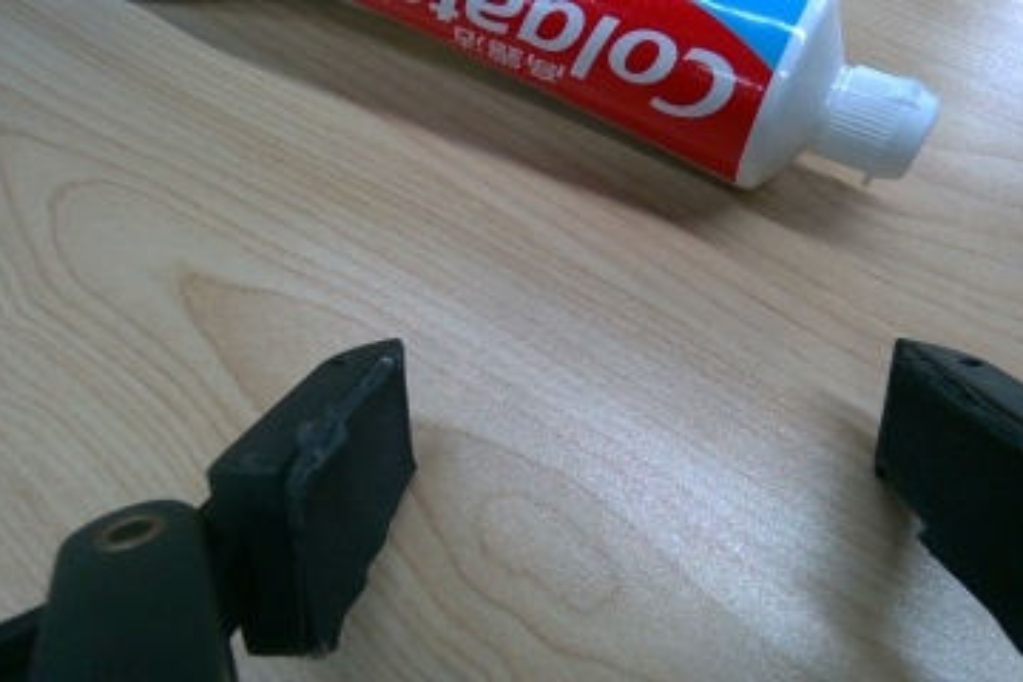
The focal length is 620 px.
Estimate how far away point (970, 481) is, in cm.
7.1
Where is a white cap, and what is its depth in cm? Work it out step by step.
Location: (882, 109)
Edges: (827, 105), (922, 143)
Apparent span = sqrt((922 - 827)^2 + (143 - 105)^2) = 102 px
Actual span: about 1.8 cm
Distance from the camera = focal length * actual span / apparent span = 620 * 1.8 / 102 = 10.9 cm
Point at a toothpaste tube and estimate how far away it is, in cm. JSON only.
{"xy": [717, 78], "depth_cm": 10.6}
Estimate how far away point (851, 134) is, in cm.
11.2
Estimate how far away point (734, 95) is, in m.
0.106
